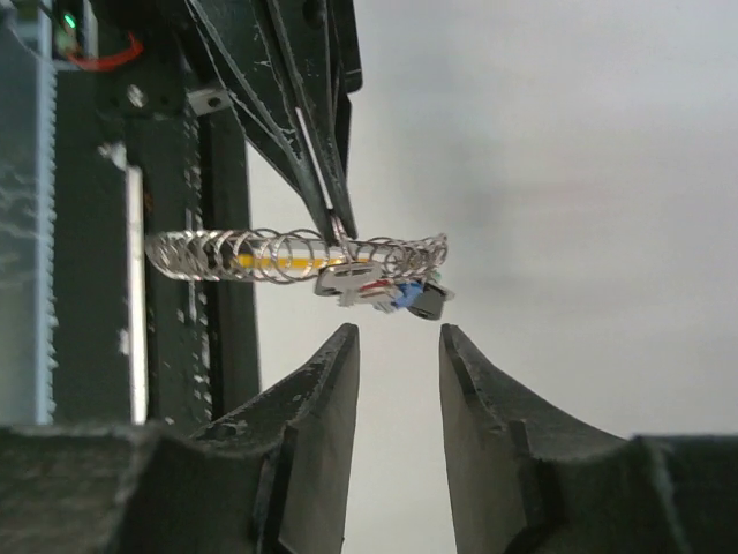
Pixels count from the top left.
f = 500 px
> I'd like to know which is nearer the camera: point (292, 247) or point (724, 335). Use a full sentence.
Measured from the camera, the closer of point (292, 247) and point (724, 335) is point (292, 247).
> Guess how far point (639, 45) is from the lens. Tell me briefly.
Measured from the camera, point (639, 45) is 19.2 inches away.
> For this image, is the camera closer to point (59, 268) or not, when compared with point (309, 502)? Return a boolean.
false
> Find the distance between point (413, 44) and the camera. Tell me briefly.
The depth of point (413, 44) is 18.6 inches.
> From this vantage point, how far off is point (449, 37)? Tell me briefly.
The camera depth at point (449, 37) is 18.8 inches.
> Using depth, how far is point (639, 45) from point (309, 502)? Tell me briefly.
The distance from point (639, 45) to point (309, 502) is 22.6 inches.
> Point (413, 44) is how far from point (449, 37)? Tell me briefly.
The Euclidean distance from point (449, 37) to point (413, 44) measures 1.4 inches.
